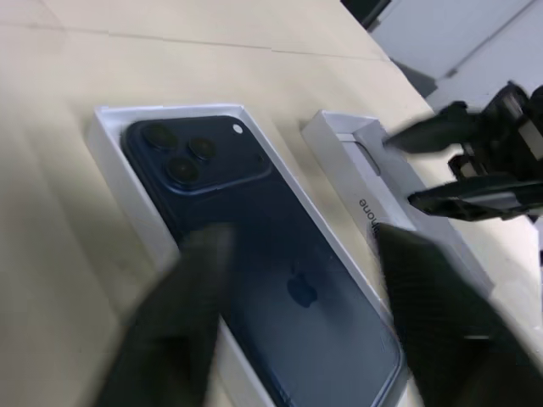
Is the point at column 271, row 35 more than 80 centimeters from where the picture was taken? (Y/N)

N

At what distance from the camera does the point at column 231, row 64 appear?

26.7 centimeters.

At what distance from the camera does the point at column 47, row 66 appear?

16.2 centimeters.

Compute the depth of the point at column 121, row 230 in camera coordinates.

14.0 centimeters or so.

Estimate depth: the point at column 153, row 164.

I'd say 14.3 centimeters.

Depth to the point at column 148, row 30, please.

22.6 centimeters from the camera.

